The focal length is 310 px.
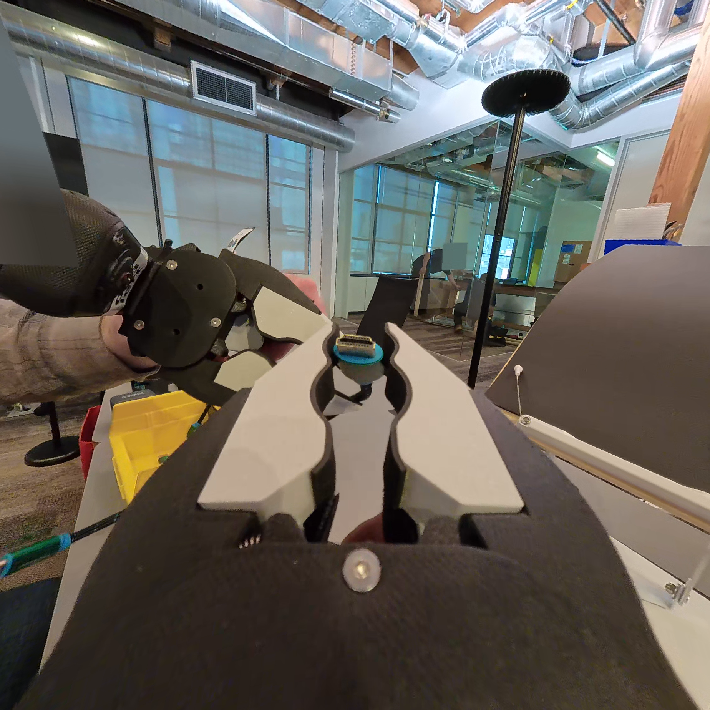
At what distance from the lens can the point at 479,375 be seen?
320.8cm

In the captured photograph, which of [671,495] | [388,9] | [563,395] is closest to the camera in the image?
[671,495]

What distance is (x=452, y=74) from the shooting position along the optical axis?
295.6cm

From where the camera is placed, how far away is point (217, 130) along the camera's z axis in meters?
4.441

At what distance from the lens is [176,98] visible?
3.794 m

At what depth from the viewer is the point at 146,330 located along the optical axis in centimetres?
18.6

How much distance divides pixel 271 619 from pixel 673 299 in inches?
21.88

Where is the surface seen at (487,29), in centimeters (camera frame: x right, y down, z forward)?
(105.0, -254.9, 244.4)

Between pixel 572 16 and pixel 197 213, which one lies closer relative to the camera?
pixel 572 16

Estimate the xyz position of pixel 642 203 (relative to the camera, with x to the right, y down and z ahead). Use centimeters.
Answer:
(287.1, -150.1, 304.0)

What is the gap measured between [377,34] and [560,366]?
11.195 ft

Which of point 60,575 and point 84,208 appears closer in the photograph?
point 84,208

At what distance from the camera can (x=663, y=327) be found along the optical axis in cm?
36.6

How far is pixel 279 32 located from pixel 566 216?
11.869ft

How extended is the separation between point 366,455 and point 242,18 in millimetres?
3503

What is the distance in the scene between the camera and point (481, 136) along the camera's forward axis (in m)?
3.959

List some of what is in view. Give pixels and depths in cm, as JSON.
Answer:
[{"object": "HDMI plug", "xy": [359, 350], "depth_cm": 12.3}]

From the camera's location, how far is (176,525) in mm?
60
